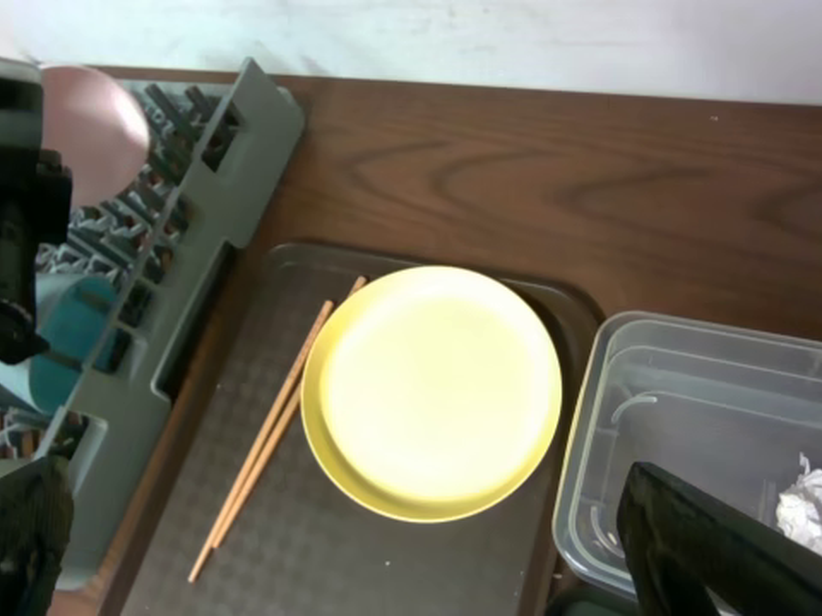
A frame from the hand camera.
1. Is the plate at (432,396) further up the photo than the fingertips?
Yes
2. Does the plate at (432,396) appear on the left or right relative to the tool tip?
Right
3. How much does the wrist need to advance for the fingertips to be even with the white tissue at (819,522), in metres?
Around 0.147 m
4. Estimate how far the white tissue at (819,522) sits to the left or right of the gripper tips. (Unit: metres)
Right 0.254 m
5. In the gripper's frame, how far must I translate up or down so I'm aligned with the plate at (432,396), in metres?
Down 0.158 m
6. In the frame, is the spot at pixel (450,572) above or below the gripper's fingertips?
Below
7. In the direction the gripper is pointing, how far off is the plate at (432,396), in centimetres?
Around 27.2 cm
